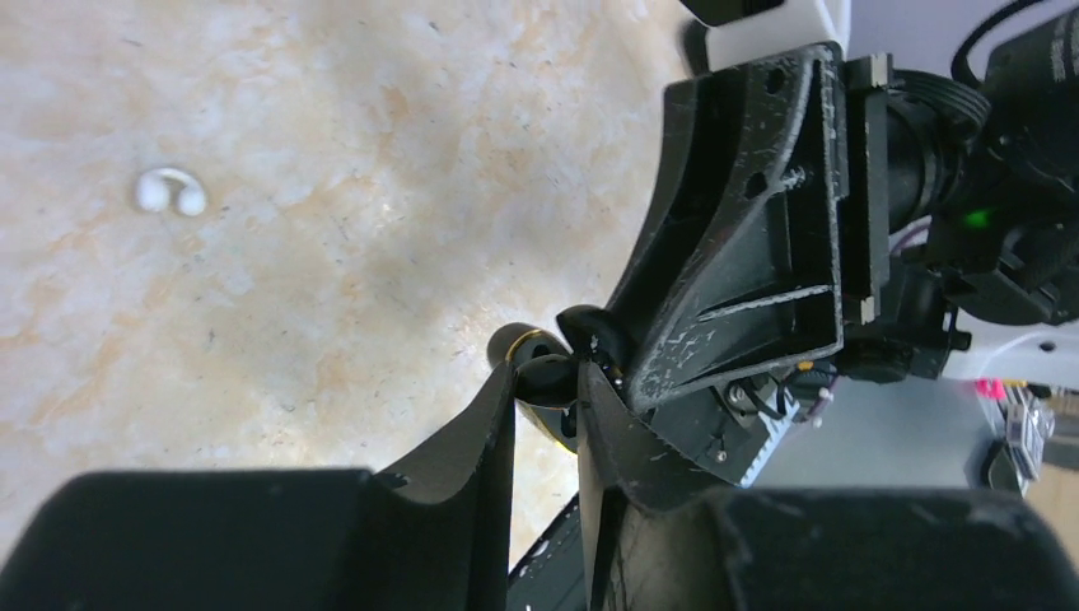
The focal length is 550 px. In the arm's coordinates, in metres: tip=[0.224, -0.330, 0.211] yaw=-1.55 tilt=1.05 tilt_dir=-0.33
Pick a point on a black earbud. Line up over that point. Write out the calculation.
Black earbud: at (550, 372)
Where the gripper would land: (548, 376)
Error right in the picture ≈ -0.001 m
Error up in the picture ≈ 0.001 m
Picture right, in the arm's axes = (cos(yaw), sin(yaw)) = (cos(-1.55), sin(-1.55)) = (0.021, -1.000)
Picture up, in the arm's axes = (-sin(yaw), cos(yaw)) = (1.000, 0.021)
Move = error right * picture right + error up * picture up = -0.001 * (0.021, -1.000) + 0.001 * (1.000, 0.021) = (0.001, 0.001) m
New position = tip + move = (0.224, -0.330) + (0.001, 0.001) = (0.225, -0.329) m
Distance to move = sqrt(0.001^2 + 0.001^2) = 0.001 m
Lined up before moving (within 0.02 m)? 0.001 < 0.02, so yes
